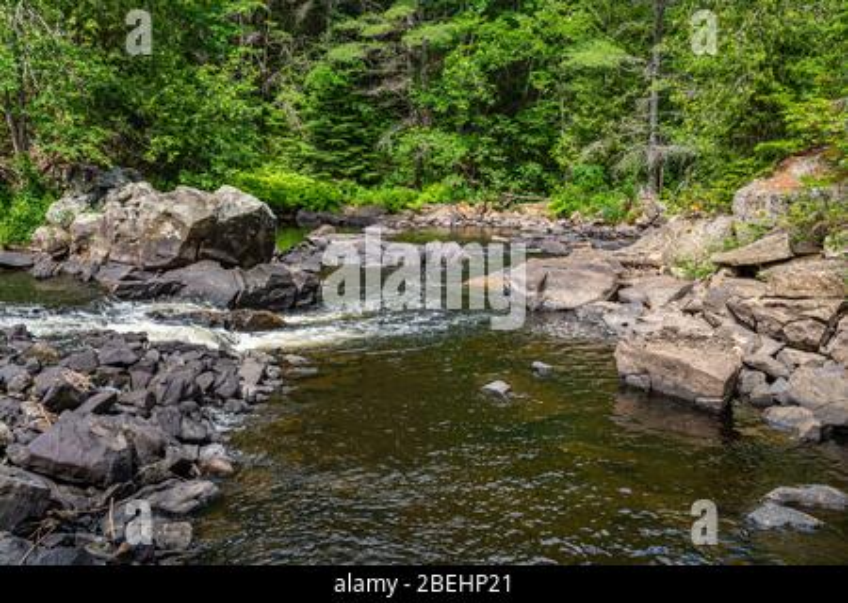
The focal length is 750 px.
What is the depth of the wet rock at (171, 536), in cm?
667.2
